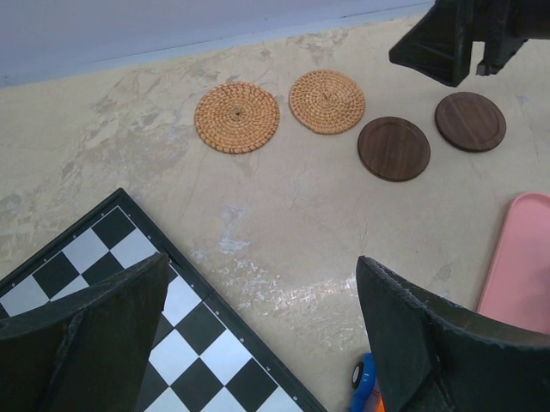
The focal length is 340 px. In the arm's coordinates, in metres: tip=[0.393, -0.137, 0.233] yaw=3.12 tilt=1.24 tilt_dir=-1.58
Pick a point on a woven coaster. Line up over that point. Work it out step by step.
Woven coaster: at (238, 117)
Where the gripper would land: (272, 312)
Offset right in the picture ≈ -0.045 m
Offset up in the picture ≈ 0.236 m
Picture right, in the arm's axes = (cos(yaw), sin(yaw)) = (cos(3.12), sin(3.12)) = (-1.000, 0.022)
Picture up, in the arm's axes = (-sin(yaw), cos(yaw)) = (-0.022, -1.000)
Move = offset right × picture right + offset up × picture up = -0.045 × (-1.000, 0.022) + 0.236 × (-0.022, -1.000) = (0.040, -0.237) m
Target = tip + move = (0.393, -0.137) + (0.040, -0.237) = (0.433, -0.374) m
Length of the move = √(0.040² + (-0.237)²) = 0.240 m
Already lined up (within 0.02 m)? 0.240 ≥ 0.02, so no
